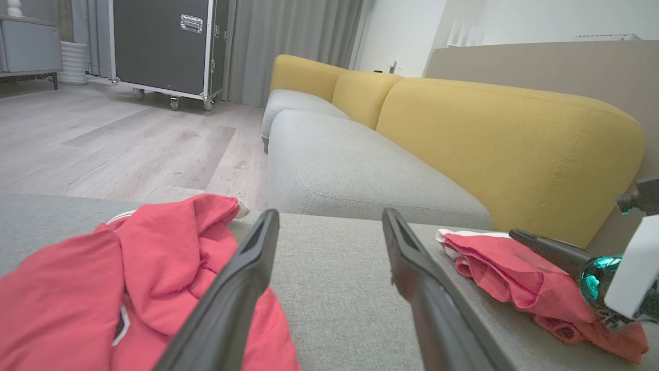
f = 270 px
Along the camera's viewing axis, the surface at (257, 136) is 202.6 centimeters out.
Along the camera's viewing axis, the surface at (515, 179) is 70.5 centimeters out.
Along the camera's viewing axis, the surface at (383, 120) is 154.5 centimeters out.
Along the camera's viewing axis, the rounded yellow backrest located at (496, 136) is 79.0 centimeters out.
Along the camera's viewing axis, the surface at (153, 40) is 195.9 centimeters out.
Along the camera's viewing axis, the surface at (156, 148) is 138.9 centimeters out.
